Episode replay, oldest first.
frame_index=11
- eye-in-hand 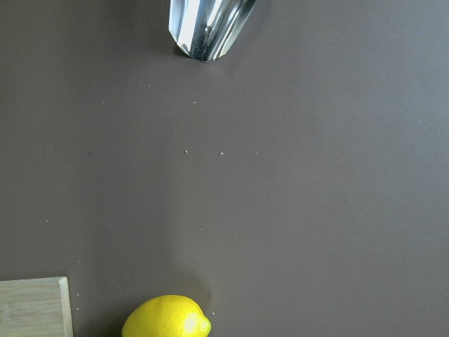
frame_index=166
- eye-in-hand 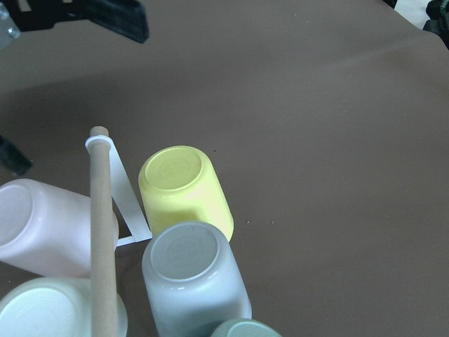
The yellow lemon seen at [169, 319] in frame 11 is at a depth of 315 millimeters.
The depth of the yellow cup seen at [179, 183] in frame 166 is 237 millimeters.
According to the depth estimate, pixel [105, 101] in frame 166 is 538 millimeters from the camera.
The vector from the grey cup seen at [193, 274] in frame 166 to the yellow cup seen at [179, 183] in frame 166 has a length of 70 millimeters.
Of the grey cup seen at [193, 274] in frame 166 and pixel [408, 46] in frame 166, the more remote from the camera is pixel [408, 46] in frame 166.
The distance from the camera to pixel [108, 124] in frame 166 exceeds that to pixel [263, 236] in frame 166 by 120 millimeters.
